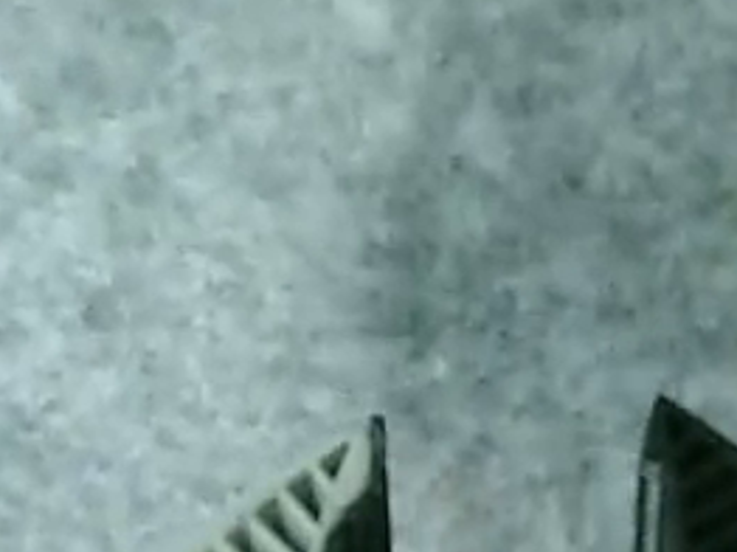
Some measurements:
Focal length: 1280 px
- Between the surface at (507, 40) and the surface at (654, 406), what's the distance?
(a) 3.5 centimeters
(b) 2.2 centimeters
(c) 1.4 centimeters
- a
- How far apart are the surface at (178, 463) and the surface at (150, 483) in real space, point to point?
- 0.3 centimeters
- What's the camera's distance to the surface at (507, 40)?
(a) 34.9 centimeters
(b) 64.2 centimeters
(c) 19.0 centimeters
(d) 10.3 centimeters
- d
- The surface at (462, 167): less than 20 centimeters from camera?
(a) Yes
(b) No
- a
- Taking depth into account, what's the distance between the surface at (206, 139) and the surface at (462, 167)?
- 2.2 centimeters
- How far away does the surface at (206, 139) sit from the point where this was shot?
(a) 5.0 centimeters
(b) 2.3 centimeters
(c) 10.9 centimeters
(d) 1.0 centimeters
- c
